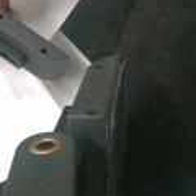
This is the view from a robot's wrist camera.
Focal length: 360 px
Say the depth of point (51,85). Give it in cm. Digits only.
20.7
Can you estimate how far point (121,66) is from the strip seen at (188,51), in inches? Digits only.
0.8
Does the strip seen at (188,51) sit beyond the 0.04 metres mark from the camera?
Yep.
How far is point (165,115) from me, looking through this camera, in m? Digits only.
0.096
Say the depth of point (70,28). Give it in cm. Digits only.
20.4
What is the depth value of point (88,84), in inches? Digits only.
3.4
